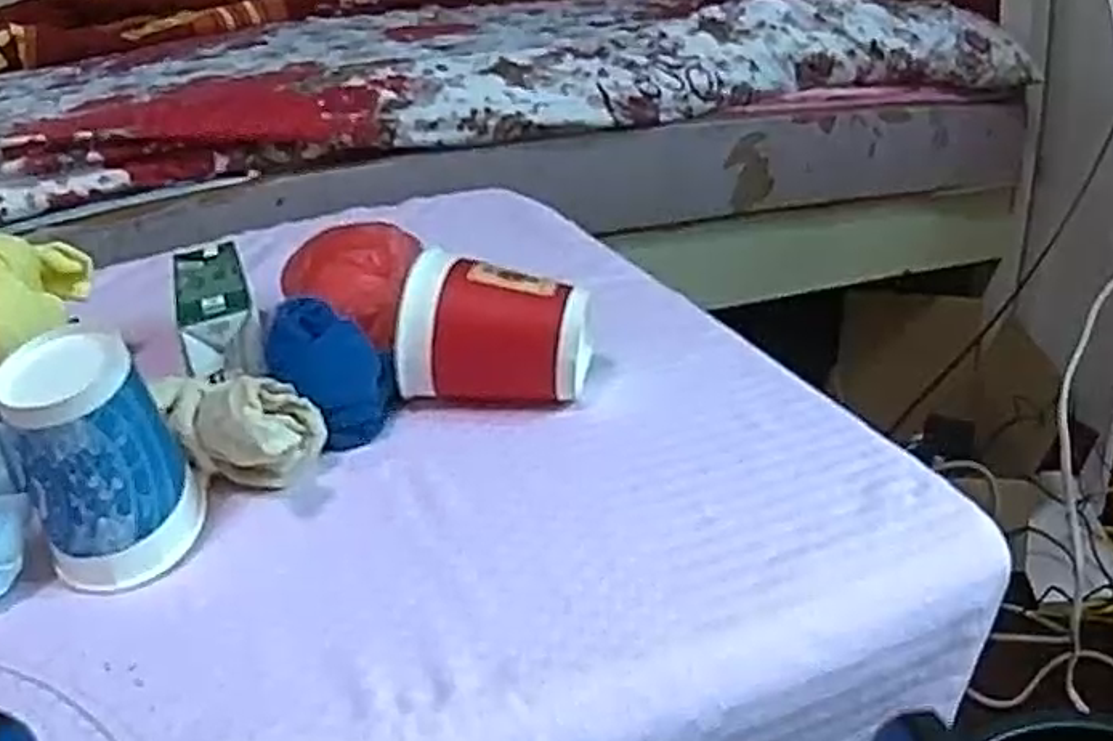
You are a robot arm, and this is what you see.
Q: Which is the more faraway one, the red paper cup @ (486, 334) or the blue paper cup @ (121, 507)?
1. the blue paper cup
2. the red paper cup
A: 2
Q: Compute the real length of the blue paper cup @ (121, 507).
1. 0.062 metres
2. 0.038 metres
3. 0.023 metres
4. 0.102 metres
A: 4
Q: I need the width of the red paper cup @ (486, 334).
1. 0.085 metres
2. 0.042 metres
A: 1
